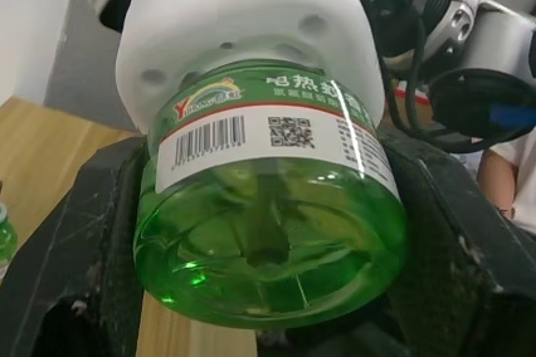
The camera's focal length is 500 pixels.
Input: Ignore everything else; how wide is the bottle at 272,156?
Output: 0.035 metres.
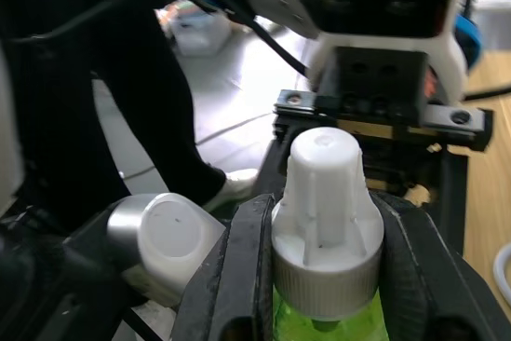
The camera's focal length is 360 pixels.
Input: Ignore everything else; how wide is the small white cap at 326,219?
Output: 0.024 metres.
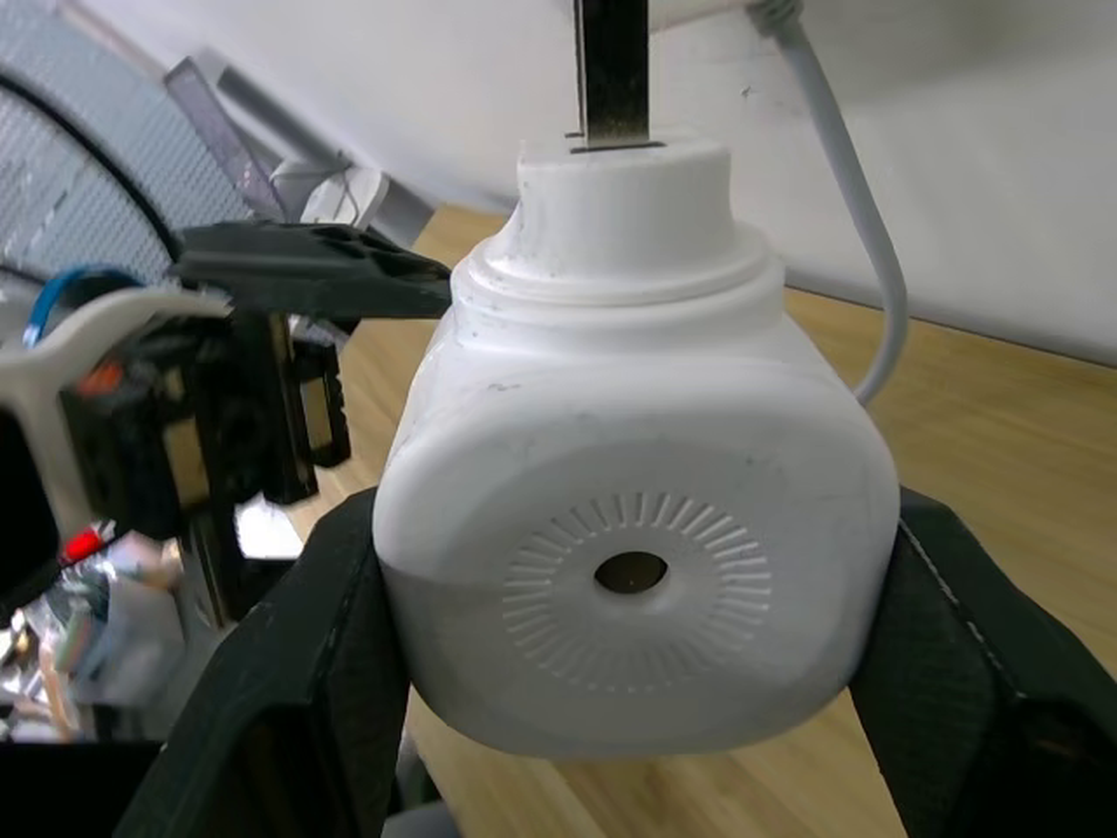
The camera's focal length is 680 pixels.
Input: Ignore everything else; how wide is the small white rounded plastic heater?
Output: 0.051 metres.
